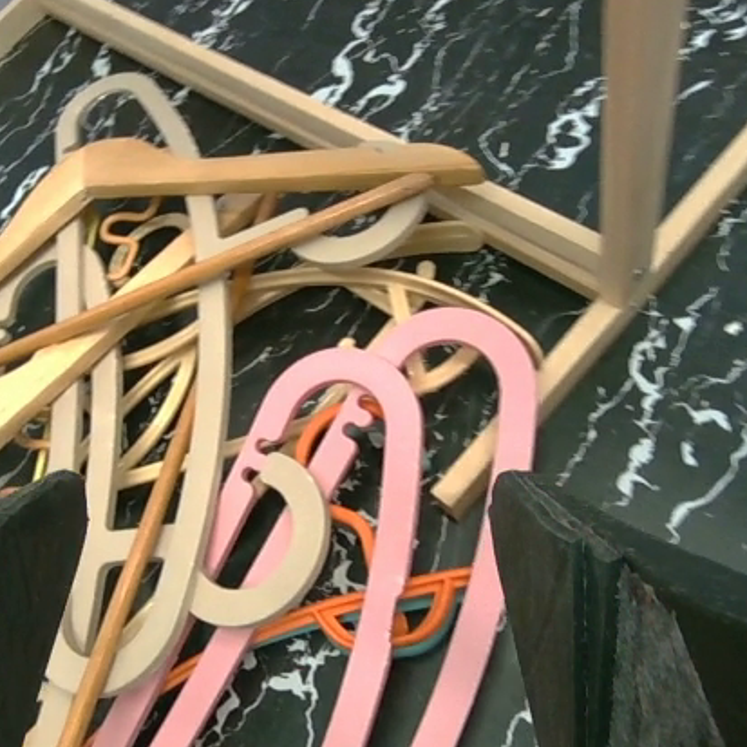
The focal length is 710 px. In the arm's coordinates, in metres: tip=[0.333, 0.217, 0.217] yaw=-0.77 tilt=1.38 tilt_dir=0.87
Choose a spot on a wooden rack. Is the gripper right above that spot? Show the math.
Wooden rack: pixel (617, 264)
Going straight down, the gripper lands at: (436, 626)
Offset right in the image ~ 0.098 m
Offset up in the image ~ 0.139 m
Image right, in the arm's axes = (cos(yaw), sin(yaw)) = (cos(-0.77), sin(-0.77)) = (0.718, -0.696)
Image up, in the arm's axes = (-sin(yaw), cos(yaw)) = (0.696, 0.718)
Move = offset right * image right + offset up * image up = 0.098 * (0.718, -0.696) + 0.139 * (0.696, 0.718) = (0.167, 0.032) m
New position = tip + move = (0.333, 0.217) + (0.167, 0.032) = (0.500, 0.249) m
Distance to move = sqrt(0.167**2 + 0.032**2) = 0.170 m
Lined up (within 0.02 m)? 0.170 >= 0.02, so no
